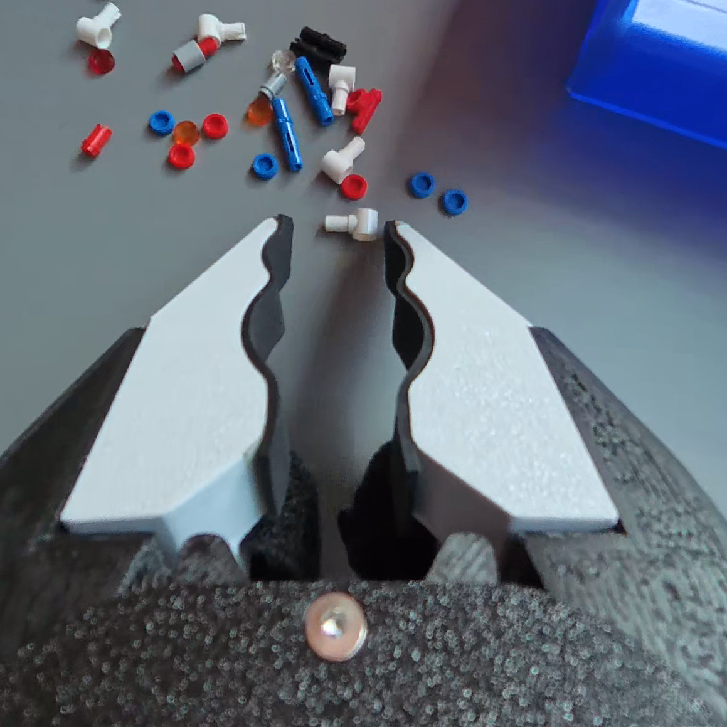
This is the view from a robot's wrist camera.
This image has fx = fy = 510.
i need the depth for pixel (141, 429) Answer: Its depth is about 7.6 cm.
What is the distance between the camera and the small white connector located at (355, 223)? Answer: 14.9 cm or so.
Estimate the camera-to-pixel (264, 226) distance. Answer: I'd say 12.1 cm.
